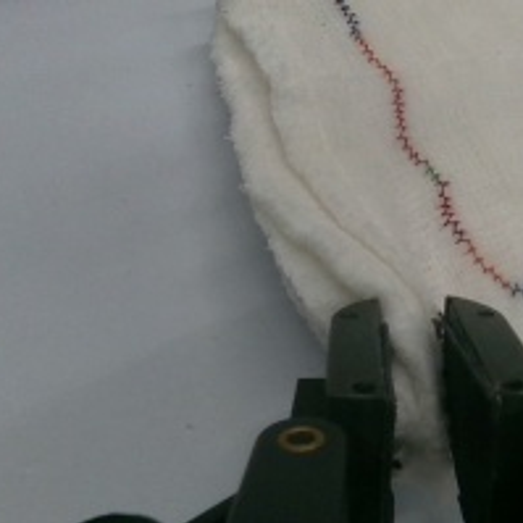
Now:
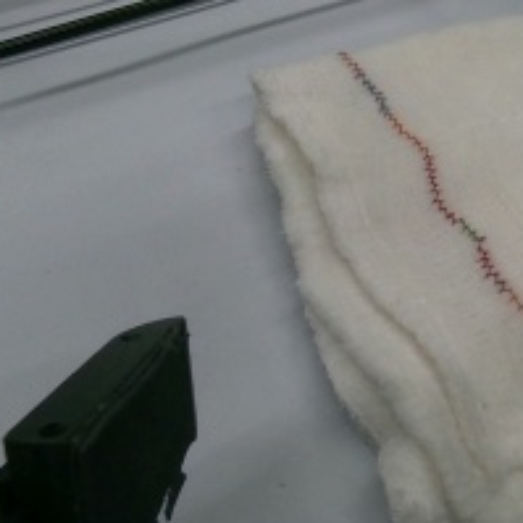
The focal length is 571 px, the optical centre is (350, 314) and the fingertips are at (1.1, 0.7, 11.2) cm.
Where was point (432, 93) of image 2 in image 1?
[411, 21]
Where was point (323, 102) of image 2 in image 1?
[290, 17]
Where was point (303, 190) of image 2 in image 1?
[256, 107]
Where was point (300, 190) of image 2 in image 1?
[253, 107]
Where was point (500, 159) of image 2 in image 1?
[477, 100]
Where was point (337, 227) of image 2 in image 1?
[292, 143]
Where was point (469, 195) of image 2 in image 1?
[437, 135]
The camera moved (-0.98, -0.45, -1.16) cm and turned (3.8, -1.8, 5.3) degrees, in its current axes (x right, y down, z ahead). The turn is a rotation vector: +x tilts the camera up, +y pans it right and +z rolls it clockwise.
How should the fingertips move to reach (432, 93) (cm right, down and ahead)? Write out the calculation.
Match in image 1: (411, 21)
Lens distortion: small
Without the rotation = (411, 21) rotated by (-3.8, 1.8, -5.3) degrees = (402, 61)
Shift in y = 61 - 93 = -32 px
Pixels from centre = 61 - 314 = -253 px
Depth = (focal length × move down - pixels from centre × move ahead) / shift = (571 × (-0.45) - (-253) × (-1.16)) / (-32) = (-256.95 - 293.48) / (-32) = -550.43 / (-32) = 17.2 cm
Right of the camera = (x - centre x) × depth / focal length = (432 - 350) × 17.2 / 571 = 2.5 cm
Down from the camera = (y - centre y) × depth / focal length = (93 - 314) × 17.2 / 571 = -6.7 cm
Offset = (right, down, depth) - fingertips = (2.5, -6.7, 17.2) - (1.1, 0.7, 11.2) = (1.4, -7.4, 6.0) cm
Between the fingers? no
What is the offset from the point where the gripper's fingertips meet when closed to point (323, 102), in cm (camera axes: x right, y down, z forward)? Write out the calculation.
Match in image 1: (290, 17)
Lens distortion: small
Without the rotation = (290, 17) rotated by (-3.8, 1.8, -5.3) degrees = (285, 70)
Shift in x = 285 - 323 = -38 px
Pixels from centre = 285 - 350 = -65 px
Depth = (focal length × move right - pixels from centre × move ahead) / shift = (571 × (-0.98) - (-65) × (-1.16)) / (-38) = (-559.58 - 75.4) / (-38) = -634.98 / (-38) = 16.7 cm
Right of the camera = (x - centre x) × depth / focal length = (323 - 350) × 16.7 / 571 = -0.8 cm
Down from the camera = (y - centre y) × depth / focal length = (102 - 314) × 16.7 / 571 = -6.2 cm
Offset = (right, down, depth) - fingertips = (-0.8, -6.2, 16.7) - (1.1, 0.7, 11.2) = (-1.9, -6.9, 5.5) cm
Between the fingers? no
